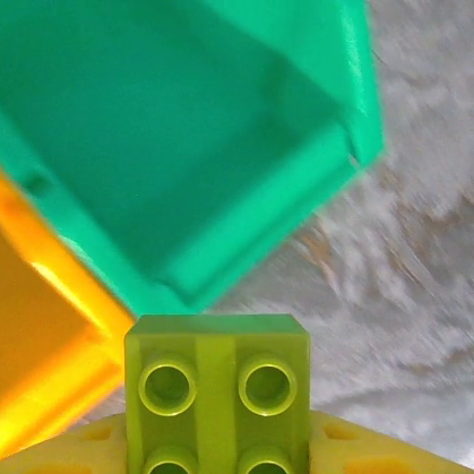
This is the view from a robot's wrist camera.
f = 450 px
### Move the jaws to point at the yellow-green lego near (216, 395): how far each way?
0 cm right, 2 cm up

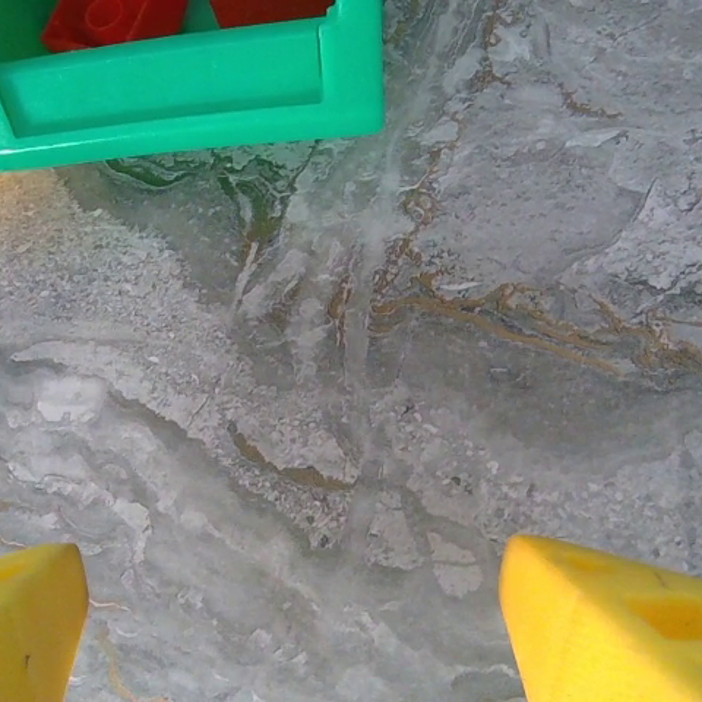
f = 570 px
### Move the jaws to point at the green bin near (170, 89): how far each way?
3 cm left, 7 cm up

